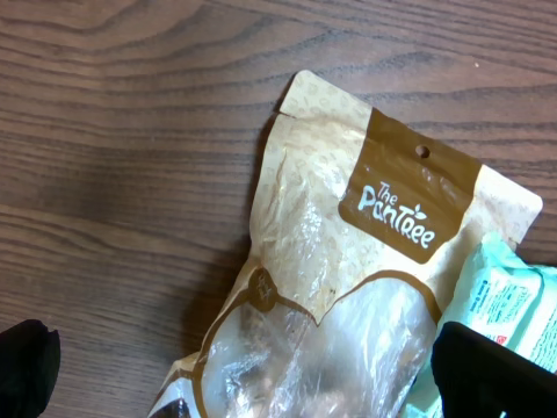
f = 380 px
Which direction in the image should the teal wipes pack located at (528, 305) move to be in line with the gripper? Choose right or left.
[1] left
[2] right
[1] left
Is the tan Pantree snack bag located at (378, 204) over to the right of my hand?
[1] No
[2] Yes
[2] Yes
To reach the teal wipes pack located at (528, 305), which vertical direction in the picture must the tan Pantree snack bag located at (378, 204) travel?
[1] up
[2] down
[2] down
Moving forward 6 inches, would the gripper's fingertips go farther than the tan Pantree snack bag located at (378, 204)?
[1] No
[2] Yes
[2] Yes
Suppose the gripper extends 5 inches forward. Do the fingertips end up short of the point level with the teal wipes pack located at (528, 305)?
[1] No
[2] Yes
[1] No
